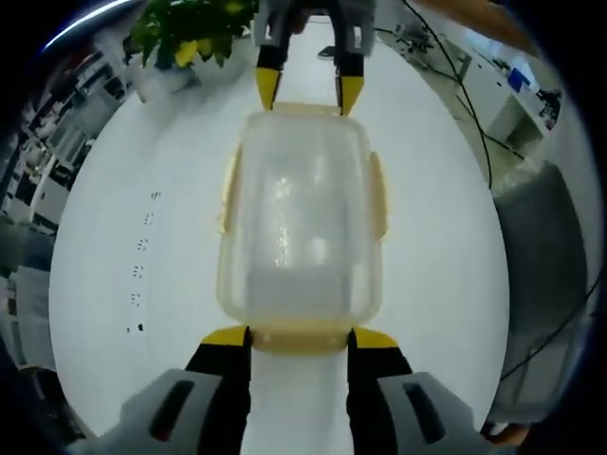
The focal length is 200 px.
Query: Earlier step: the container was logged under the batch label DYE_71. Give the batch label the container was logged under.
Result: DYE_71
Query: Estimate how far from the lens the surface at [168, 185] is. Give it in centimeters. Round it.
Result: Approx. 27 centimeters.
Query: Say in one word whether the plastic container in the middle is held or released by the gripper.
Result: Held
Query: What depth does the camera see the surface at [413, 146] at? Give it in centimeters. Round it.
Result: Approx. 27 centimeters.
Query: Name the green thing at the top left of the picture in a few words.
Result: A leafy potted plant
Query: What's the distance from my viewpoint to the surface at [260, 67]? Give it in centimeters. Round it.
Result: Approx. 12 centimeters.
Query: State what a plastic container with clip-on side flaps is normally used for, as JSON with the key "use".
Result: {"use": "storing food"}
Query: So how far away from us is the white table at [134, 171] in this picture? Give it in centimeters. Round it.
Result: Approx. 30 centimeters.
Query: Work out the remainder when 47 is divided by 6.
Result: The remainder is 5
